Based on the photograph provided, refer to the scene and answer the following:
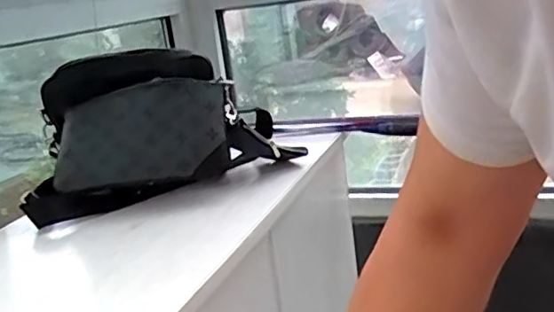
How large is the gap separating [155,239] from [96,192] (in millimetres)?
127

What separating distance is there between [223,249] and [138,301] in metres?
0.11

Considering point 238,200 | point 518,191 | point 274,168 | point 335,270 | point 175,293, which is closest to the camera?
point 518,191

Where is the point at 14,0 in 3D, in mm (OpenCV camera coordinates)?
(-356, -212, 794)

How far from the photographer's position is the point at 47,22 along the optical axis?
0.86 meters

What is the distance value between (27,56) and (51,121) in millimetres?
136

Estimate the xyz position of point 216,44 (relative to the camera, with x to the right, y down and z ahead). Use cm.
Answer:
(-12.8, -23.4, 122.9)

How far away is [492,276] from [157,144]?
1.549 feet

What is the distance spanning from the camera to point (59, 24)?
891 mm

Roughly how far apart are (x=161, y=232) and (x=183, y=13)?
623 millimetres

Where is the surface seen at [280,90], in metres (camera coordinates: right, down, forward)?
(0.015, -0.323, 2.896)

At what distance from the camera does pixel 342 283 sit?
1003mm

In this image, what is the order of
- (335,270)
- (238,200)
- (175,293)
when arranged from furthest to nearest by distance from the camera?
(335,270)
(238,200)
(175,293)

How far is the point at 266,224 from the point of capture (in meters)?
0.68

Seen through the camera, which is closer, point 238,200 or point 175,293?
point 175,293

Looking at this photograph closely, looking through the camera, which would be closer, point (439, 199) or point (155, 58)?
point (439, 199)

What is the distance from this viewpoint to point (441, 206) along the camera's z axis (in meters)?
0.38

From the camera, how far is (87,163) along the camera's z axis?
732 mm

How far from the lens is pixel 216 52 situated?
123.2cm

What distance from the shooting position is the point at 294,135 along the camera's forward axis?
94.6 centimetres

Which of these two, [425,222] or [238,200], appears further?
[238,200]

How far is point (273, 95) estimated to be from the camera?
289.1 cm

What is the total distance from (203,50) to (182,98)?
489mm
